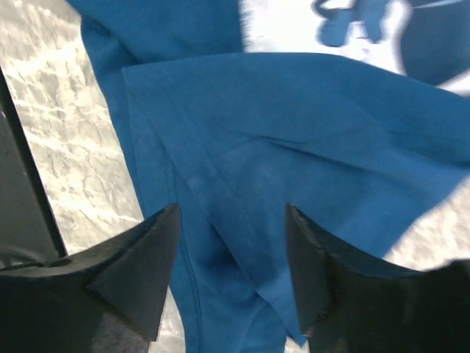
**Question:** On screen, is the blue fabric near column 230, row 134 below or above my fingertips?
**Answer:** The blue fabric near column 230, row 134 appears above the fingertips in the photo.

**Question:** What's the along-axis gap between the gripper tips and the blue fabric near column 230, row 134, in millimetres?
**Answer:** 64 millimetres ahead.

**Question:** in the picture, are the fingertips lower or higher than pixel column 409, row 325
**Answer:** The fingertips are higher in the picture.

